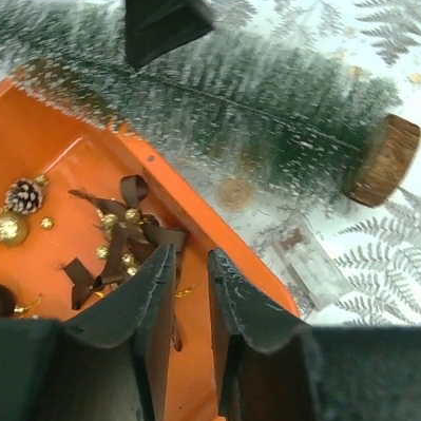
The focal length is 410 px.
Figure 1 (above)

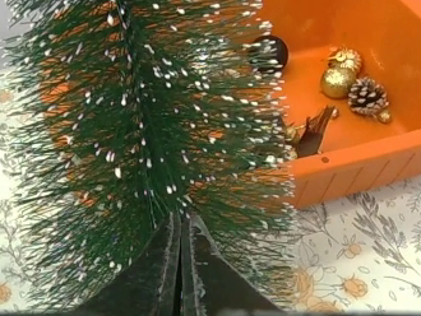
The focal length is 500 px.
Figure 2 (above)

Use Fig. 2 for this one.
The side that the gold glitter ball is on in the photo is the right.
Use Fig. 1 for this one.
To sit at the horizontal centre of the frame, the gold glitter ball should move right.
